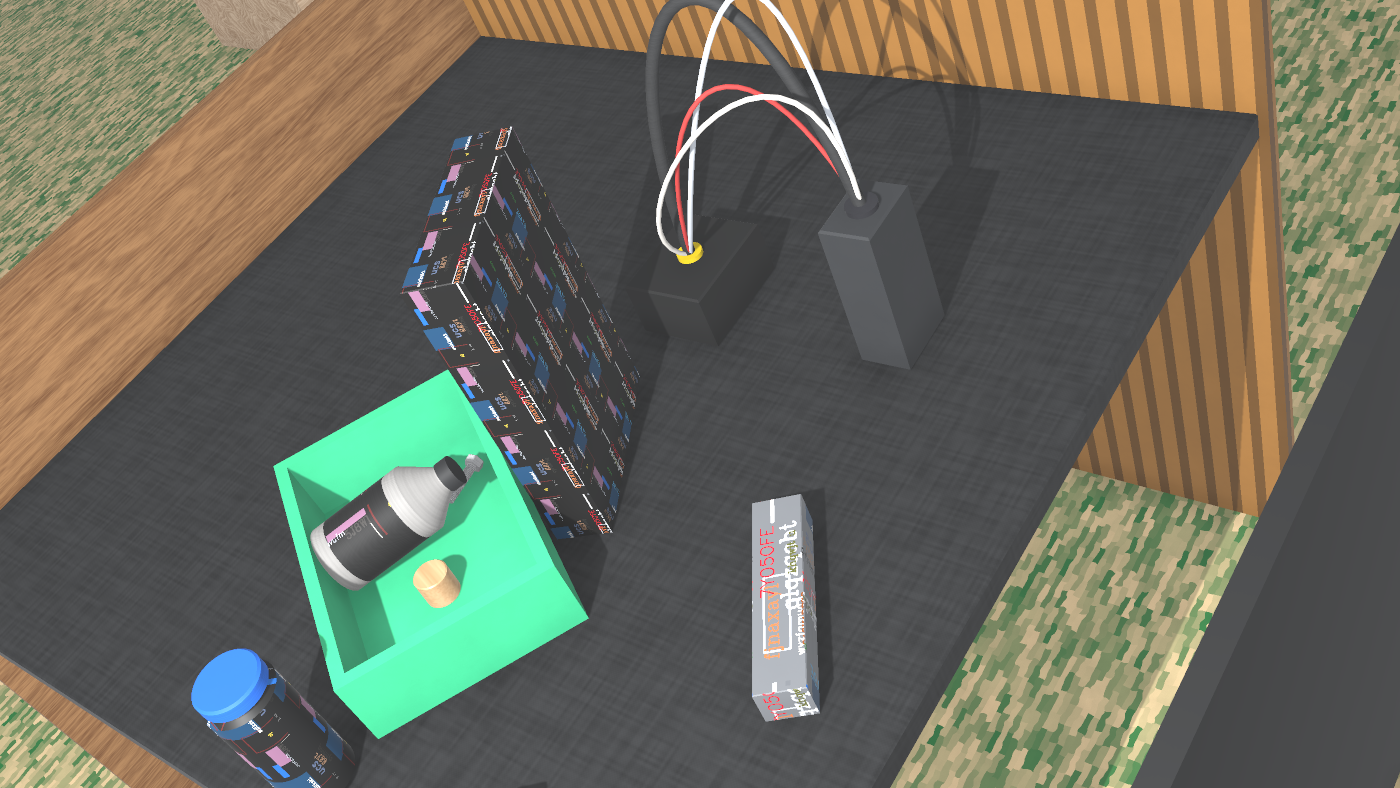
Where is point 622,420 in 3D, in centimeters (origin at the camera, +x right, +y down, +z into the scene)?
(-7.2, 2.5, 131.8)

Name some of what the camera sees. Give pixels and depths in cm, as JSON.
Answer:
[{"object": "jar", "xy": [270, 723], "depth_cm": 107.3}]

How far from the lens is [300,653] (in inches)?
50.25

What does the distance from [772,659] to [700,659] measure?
0.287 ft

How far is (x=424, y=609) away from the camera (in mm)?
1260

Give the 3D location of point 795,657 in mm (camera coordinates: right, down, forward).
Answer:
(71, 196, 1056)

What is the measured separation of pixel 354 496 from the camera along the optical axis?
4.569ft

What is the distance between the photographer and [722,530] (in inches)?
47.79

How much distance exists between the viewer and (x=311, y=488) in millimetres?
1367

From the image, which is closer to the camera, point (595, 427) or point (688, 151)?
point (595, 427)

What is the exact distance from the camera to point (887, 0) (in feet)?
4.947

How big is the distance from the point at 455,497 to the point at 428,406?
9.5 centimetres

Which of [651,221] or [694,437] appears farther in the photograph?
[651,221]

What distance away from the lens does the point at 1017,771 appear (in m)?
1.677

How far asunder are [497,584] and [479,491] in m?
0.121

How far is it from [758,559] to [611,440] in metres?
0.218

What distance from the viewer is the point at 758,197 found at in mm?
1517

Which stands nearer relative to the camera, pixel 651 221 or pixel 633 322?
pixel 633 322
